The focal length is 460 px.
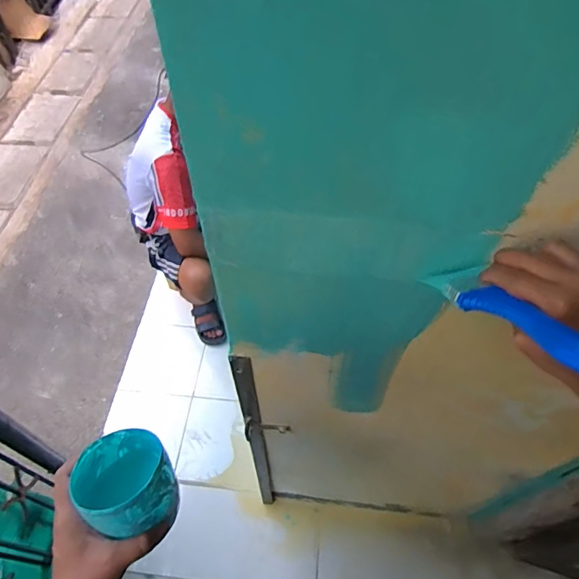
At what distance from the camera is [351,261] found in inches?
18.38

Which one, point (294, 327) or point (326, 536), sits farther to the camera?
point (326, 536)

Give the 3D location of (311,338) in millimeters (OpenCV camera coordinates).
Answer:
(28, 63, 596)

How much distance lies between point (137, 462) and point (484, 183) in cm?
44.0

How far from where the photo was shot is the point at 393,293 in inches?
19.72

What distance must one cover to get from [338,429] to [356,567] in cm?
69.1

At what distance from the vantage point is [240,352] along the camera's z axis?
25.52 inches

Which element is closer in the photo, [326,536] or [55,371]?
[326,536]

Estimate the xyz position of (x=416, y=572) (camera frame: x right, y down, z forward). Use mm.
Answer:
(356, 793, 1285)

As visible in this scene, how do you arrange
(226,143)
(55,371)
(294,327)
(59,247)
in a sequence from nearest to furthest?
1. (226,143)
2. (294,327)
3. (55,371)
4. (59,247)

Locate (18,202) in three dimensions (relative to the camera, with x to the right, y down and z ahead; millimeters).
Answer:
(-1441, -462, 2440)

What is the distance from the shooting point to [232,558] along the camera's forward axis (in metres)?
1.332

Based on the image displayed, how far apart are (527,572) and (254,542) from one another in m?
0.773

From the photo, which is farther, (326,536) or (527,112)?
(326,536)

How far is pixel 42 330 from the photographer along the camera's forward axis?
202.1cm

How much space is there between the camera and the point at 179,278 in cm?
147.6

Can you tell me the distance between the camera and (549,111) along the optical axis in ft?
1.023

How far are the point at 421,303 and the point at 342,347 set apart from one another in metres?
0.141

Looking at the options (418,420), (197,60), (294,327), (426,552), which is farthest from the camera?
(426,552)

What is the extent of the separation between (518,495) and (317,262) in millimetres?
927

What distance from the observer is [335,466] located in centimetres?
119.6

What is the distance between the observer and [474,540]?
1316 mm

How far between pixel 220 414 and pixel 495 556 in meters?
0.951
